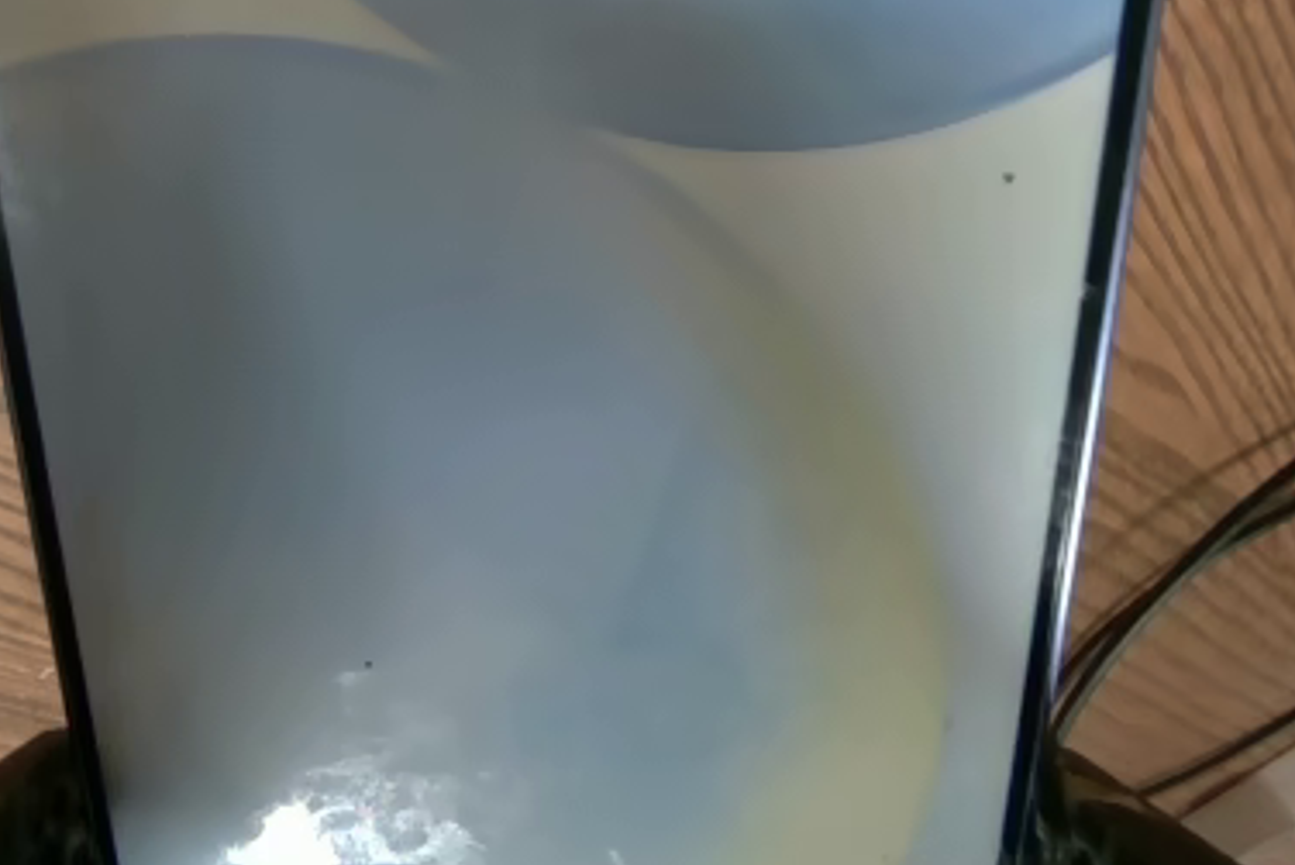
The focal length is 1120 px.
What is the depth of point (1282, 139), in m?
0.209
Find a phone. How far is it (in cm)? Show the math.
Position in the image: (549, 118)
Edge pixels: (12, 399), (1096, 399)
Apparent span = 1096 - 12 = 1084 px
Real span ≈ 7.5 cm
Distance from the camera = focal length * real span / apparent span = 1120 * 7.5 / 1084 = 7.7 cm
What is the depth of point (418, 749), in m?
0.087
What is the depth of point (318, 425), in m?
0.078
